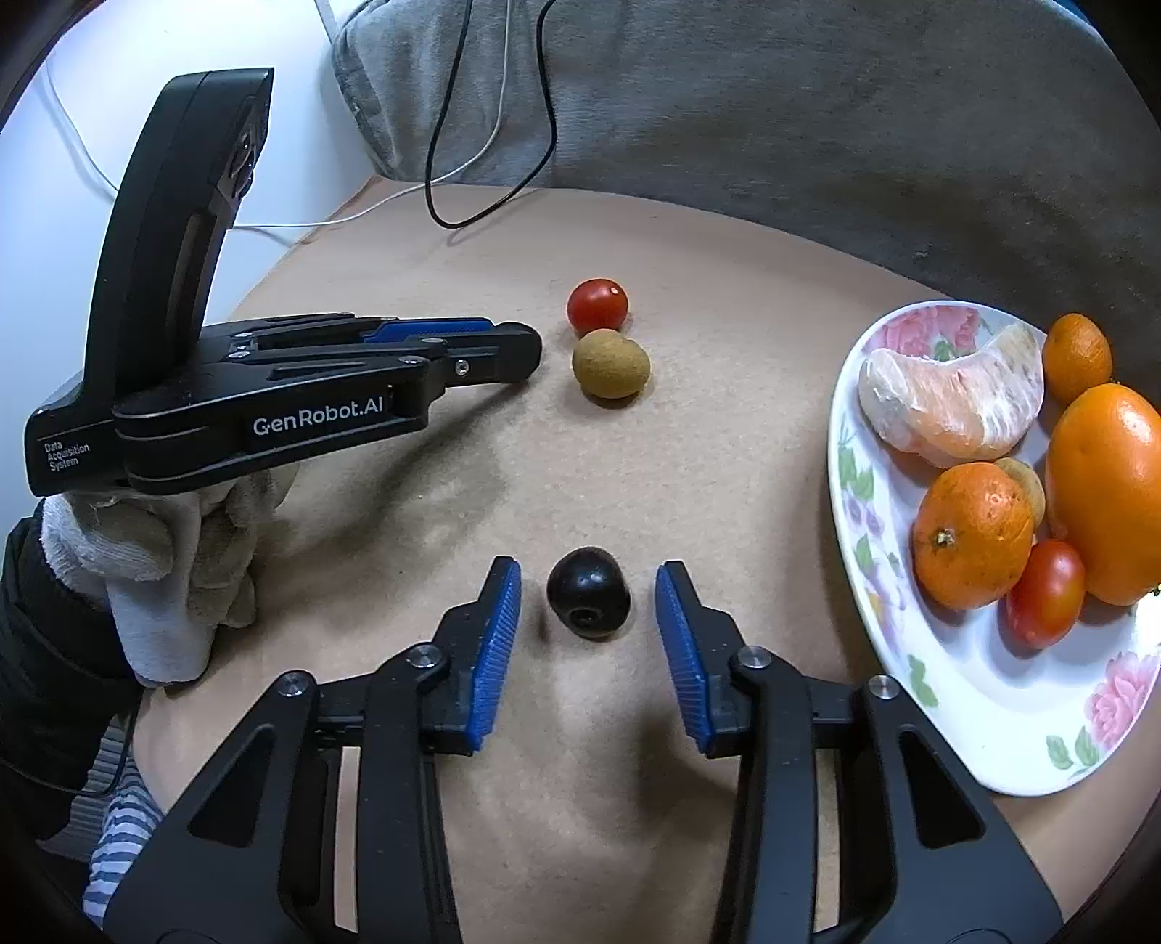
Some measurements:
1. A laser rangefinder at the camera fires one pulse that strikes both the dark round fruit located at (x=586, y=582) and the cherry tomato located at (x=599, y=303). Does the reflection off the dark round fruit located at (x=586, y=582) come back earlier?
Yes.
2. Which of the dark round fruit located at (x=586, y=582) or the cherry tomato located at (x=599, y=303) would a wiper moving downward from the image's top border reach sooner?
The cherry tomato.
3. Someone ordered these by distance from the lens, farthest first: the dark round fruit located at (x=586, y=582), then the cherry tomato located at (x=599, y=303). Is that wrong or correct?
Wrong.
